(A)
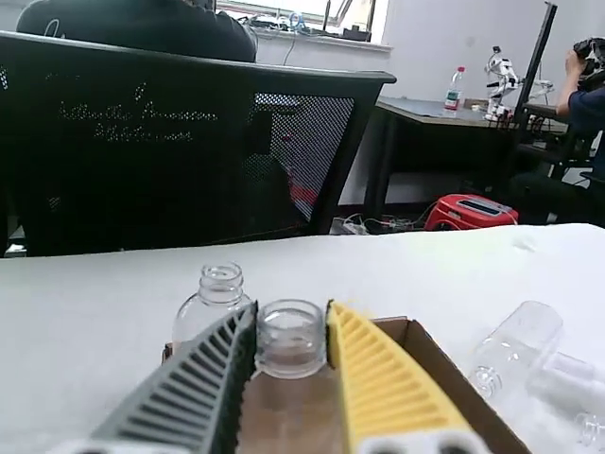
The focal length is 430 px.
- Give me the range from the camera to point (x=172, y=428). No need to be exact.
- Roughly 8 centimeters
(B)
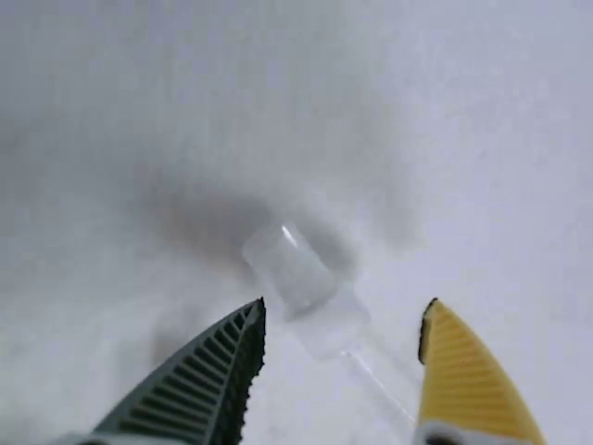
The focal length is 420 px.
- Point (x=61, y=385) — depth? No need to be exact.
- Roughly 14 centimeters
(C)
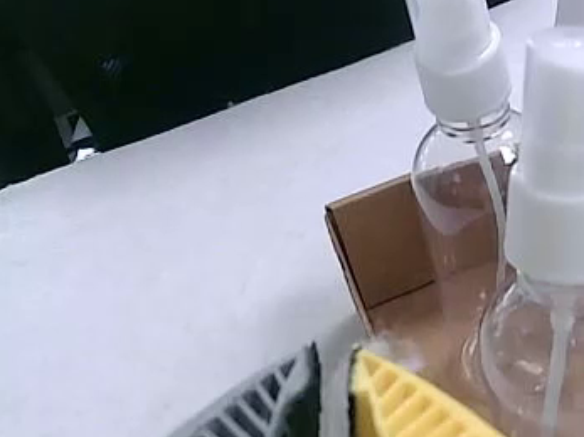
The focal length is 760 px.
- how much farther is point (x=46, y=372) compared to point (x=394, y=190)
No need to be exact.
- Roughly 5 centimeters
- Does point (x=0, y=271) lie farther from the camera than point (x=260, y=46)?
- No
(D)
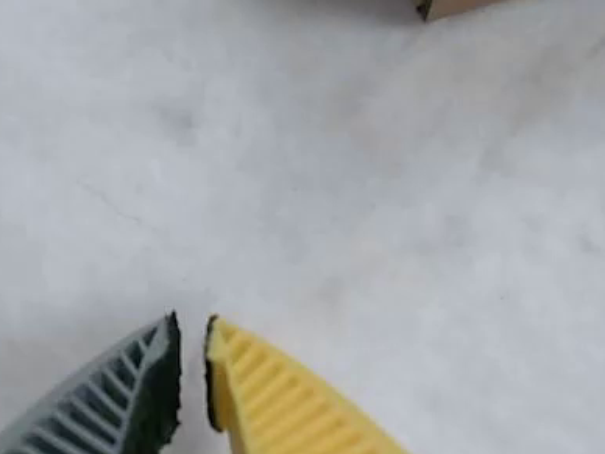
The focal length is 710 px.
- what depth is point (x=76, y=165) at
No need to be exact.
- Roughly 15 centimeters
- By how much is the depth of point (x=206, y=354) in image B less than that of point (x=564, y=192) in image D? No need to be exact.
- 5 centimeters
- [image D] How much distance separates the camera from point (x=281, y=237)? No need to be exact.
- Roughly 15 centimeters
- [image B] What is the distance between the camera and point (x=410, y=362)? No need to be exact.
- Roughly 18 centimeters
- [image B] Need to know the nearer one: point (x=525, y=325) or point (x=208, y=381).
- Point (x=208, y=381)
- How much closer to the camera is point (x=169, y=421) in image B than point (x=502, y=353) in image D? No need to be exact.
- 7 centimeters
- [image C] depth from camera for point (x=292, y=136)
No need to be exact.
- Roughly 36 centimeters
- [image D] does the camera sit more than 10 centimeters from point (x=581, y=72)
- Yes
